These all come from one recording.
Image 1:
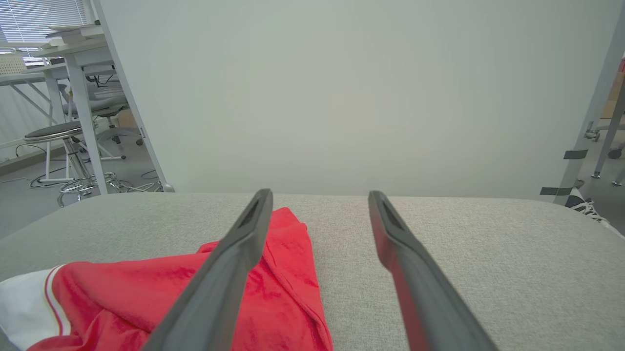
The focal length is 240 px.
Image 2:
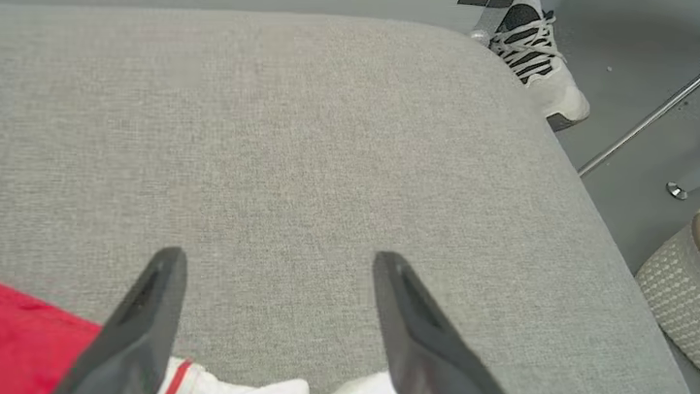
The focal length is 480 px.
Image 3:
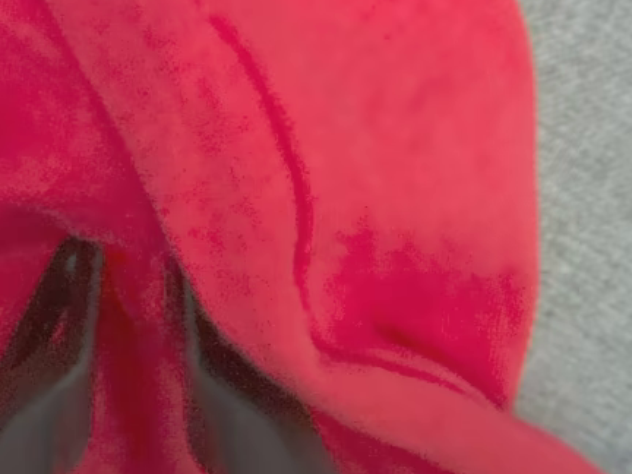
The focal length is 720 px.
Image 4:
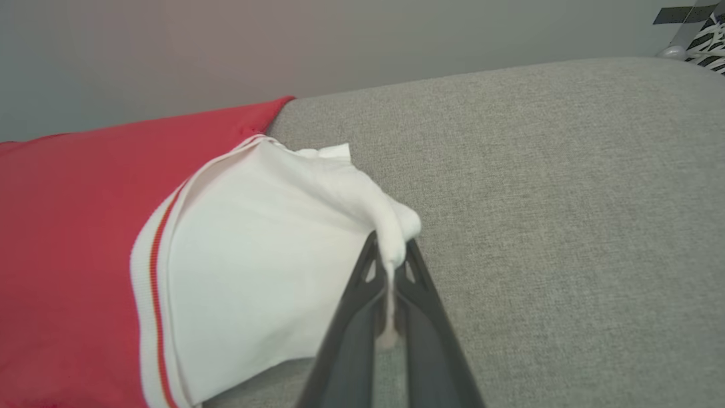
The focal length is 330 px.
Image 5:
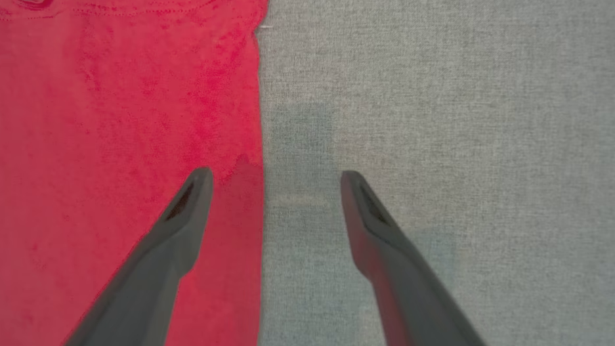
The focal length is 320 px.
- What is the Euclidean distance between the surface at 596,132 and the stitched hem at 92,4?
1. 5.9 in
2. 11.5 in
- 2
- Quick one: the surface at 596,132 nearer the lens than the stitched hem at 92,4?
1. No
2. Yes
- 1
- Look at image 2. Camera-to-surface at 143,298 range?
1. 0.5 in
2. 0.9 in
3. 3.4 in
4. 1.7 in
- 3
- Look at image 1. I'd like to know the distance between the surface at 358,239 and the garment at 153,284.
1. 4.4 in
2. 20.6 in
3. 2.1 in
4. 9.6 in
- 4
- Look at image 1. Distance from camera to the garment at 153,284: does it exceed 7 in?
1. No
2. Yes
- 2
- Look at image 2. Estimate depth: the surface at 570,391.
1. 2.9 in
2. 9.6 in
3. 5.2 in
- 2
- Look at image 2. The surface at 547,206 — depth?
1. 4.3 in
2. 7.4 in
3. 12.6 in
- 3
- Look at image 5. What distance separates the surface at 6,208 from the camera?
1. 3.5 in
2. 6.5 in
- 2
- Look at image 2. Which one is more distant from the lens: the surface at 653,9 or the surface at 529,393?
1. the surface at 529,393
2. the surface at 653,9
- 2
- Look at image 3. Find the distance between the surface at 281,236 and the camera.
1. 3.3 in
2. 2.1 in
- 1
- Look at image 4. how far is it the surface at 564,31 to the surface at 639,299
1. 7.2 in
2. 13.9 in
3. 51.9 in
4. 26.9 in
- 2
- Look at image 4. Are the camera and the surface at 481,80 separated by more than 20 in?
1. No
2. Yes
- 1
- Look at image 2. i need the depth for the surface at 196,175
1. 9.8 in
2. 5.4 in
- 1
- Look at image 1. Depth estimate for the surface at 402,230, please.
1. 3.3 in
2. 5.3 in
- 1
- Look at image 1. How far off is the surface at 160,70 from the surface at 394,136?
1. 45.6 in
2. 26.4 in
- 2
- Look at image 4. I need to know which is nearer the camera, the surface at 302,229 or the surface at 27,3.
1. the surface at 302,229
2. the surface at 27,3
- 1
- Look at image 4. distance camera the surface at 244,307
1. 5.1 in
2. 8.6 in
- 1
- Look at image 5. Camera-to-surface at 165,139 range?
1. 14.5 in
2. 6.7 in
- 2
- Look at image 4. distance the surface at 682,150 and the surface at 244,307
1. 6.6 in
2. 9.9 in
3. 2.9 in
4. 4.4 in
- 2
